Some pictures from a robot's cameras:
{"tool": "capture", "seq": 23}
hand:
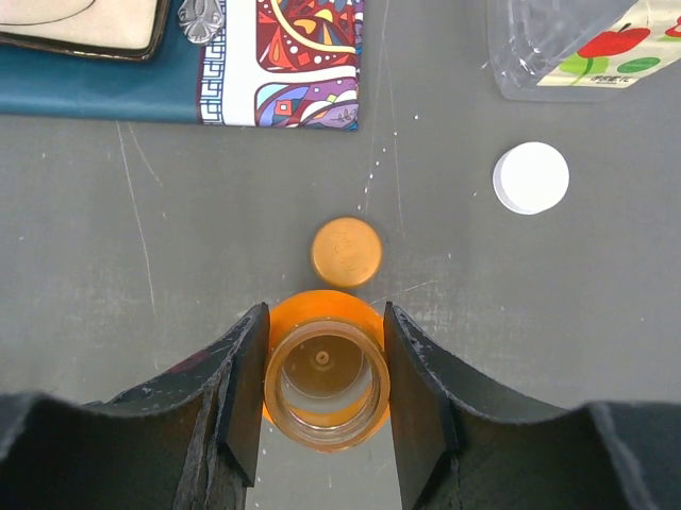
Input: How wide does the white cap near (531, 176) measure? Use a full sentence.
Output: In reality, the white cap near (531, 176) is 1.7 inches wide.
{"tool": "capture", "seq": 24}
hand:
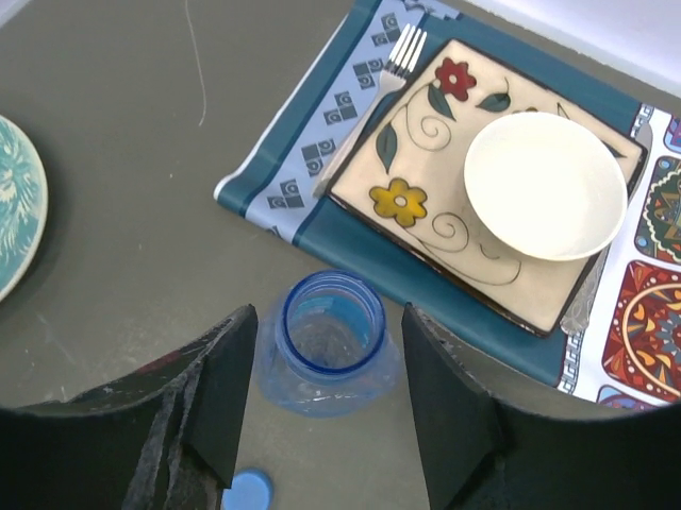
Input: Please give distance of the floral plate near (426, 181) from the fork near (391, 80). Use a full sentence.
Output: A straight line from the floral plate near (426, 181) to the fork near (391, 80) would be 4.5 inches long.
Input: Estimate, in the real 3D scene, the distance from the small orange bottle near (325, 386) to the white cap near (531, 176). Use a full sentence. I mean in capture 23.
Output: The actual distance between the small orange bottle near (325, 386) and the white cap near (531, 176) is close to 6.7 inches.
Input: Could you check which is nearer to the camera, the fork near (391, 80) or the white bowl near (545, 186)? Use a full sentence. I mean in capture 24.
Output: Of the fork near (391, 80) and the white bowl near (545, 186), the one in front from the camera's view is the white bowl.
